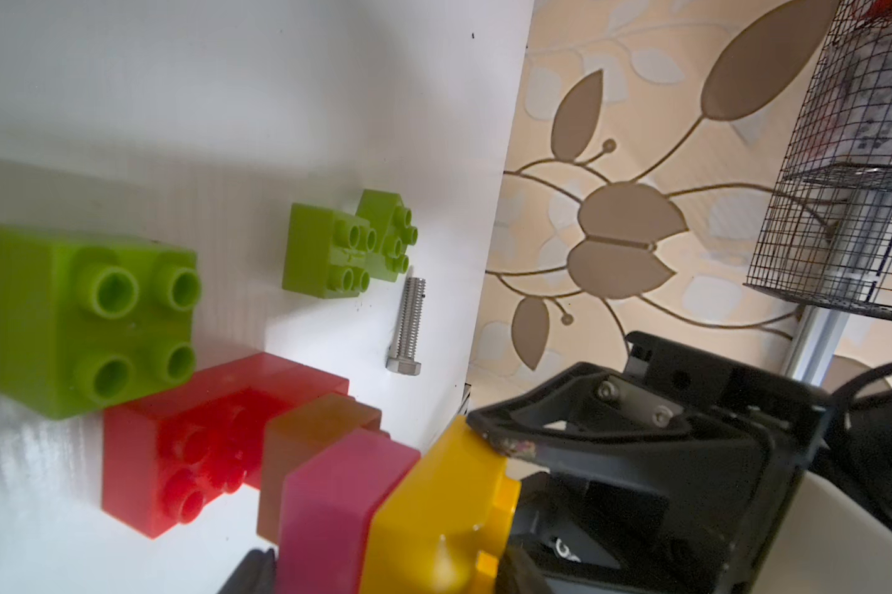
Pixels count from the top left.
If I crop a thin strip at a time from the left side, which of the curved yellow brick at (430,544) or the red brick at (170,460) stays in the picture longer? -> The curved yellow brick.
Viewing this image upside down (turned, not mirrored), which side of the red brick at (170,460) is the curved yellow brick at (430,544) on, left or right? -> Left.
